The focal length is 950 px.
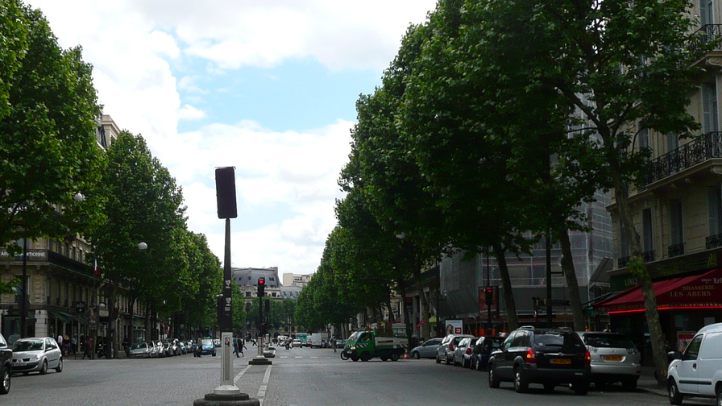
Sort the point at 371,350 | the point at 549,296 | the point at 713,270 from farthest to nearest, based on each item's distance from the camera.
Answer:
1. the point at 371,350
2. the point at 549,296
3. the point at 713,270

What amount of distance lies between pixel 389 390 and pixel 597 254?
43.0 metres

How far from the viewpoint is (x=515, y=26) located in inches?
1051

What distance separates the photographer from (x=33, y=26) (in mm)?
34920

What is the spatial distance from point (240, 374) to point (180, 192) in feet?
129

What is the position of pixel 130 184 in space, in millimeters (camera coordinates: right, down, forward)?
(-16517, -1371, 66787)

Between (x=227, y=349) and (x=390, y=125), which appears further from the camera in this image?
(x=390, y=125)

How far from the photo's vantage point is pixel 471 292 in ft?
225

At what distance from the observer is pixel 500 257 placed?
3855 centimetres

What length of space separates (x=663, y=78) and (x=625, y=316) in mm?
16931

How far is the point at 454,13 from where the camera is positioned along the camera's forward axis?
34.4m

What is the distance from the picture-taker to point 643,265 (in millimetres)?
25354

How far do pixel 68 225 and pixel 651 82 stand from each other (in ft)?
70.8

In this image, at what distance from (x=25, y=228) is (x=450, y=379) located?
16614 mm

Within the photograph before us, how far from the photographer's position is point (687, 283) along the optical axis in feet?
101

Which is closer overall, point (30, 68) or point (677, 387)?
point (677, 387)

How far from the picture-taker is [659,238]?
3617cm

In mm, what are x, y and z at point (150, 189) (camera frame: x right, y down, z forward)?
(-15135, -968, 67147)

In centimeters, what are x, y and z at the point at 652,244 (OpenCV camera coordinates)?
(1100, 161, 3717)

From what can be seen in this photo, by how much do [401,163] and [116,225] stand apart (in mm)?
34719

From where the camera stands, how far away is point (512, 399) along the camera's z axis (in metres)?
20.5

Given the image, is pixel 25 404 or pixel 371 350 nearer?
pixel 25 404

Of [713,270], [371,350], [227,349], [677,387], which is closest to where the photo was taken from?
[227,349]
